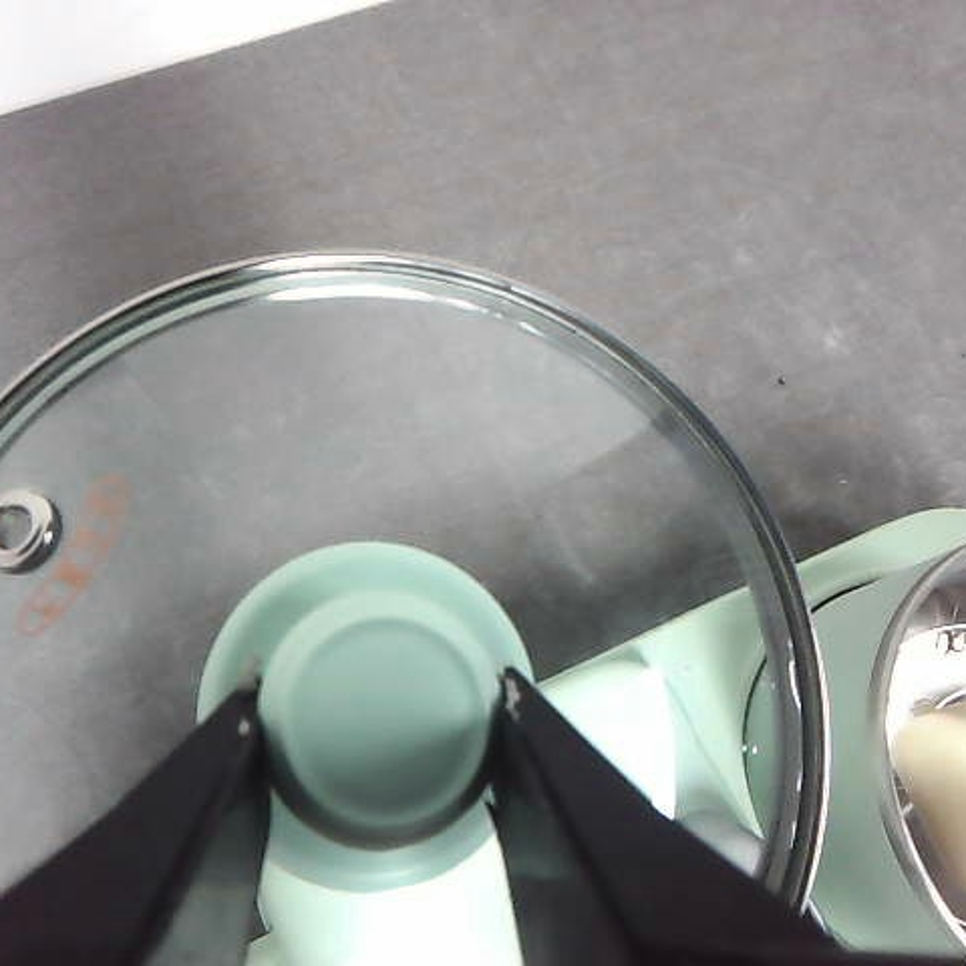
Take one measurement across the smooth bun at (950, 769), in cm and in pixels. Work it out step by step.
Physical span ≈ 5.7 cm
Endpoints: (950, 707), (950, 882)
Span in pixels = 882 − 707 = 175 px
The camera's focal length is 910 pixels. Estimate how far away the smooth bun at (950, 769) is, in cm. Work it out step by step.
Distance = focal length × physical span / span in pixels = 910 × 5.7 / 175 = 29.6 cm
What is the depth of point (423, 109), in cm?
50.9
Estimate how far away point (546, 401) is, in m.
0.447
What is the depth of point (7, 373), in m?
0.443
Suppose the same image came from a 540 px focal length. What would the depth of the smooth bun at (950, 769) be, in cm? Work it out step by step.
Distance = focal length × physical span / span in pixels = 540 × 5.7 / 175 = 17.6 cm
